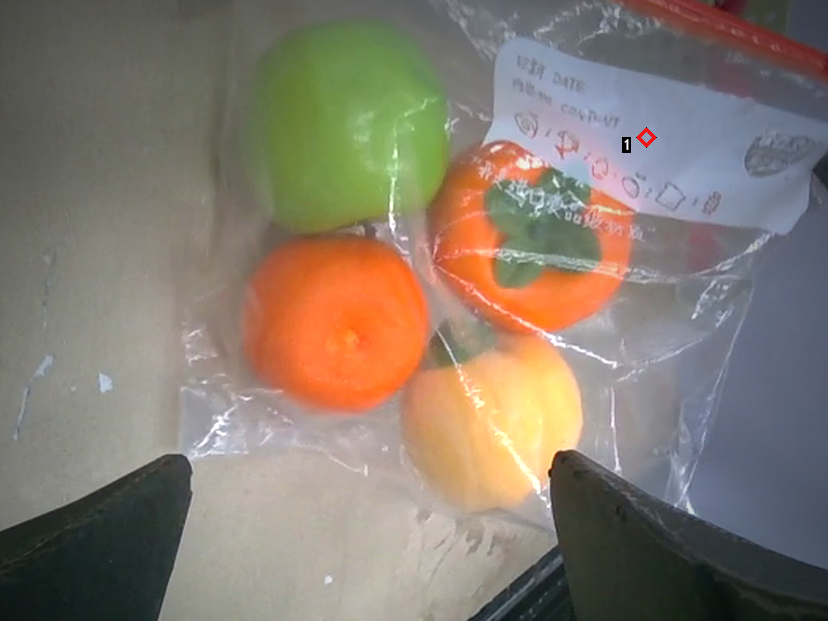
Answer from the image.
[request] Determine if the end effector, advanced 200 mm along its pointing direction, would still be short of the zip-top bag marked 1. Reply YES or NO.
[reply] NO
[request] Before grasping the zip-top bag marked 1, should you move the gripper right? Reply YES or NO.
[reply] YES
